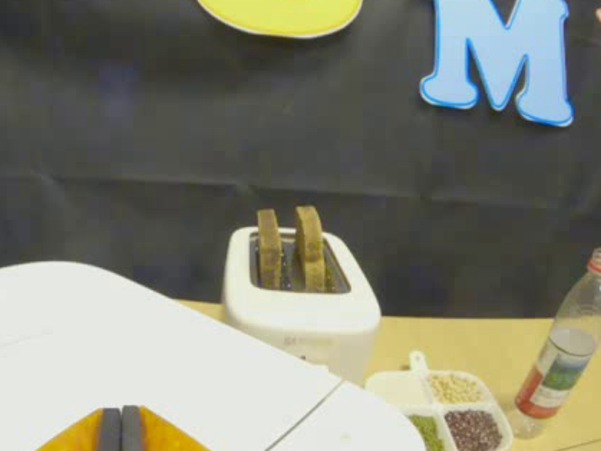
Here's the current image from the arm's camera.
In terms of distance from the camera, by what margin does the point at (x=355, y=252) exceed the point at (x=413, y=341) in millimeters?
About 196 millimetres
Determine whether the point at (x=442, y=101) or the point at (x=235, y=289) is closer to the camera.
The point at (x=235, y=289)
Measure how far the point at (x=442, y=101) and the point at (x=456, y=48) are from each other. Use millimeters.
About 111 millimetres
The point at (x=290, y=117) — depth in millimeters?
About 735 millimetres
